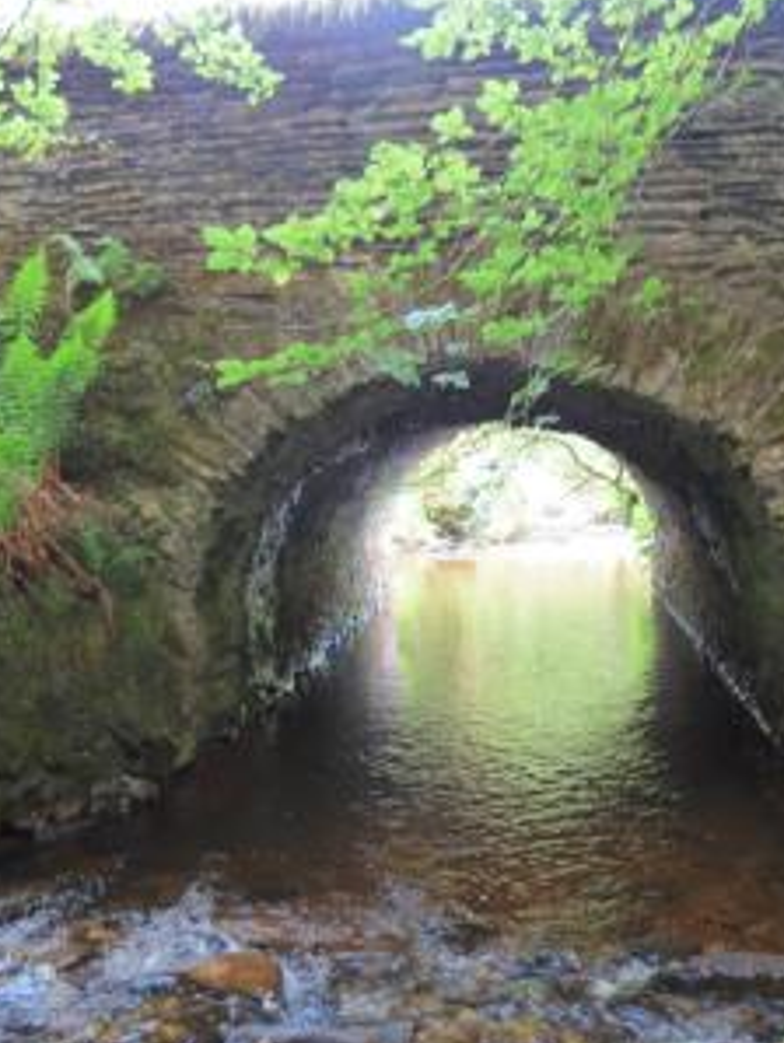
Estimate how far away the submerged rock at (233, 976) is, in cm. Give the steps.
Opposite edges: (185, 971), (281, 984)
Real size ≈ 36.6 cm
Size in the image = √((281 − 185)² + (984 − 971)²) = 97 px
Focal length ≈ 1040 px
Depth = focal length × real size / size in the image = 1040 × 36.6 / 97 = 392.4 cm
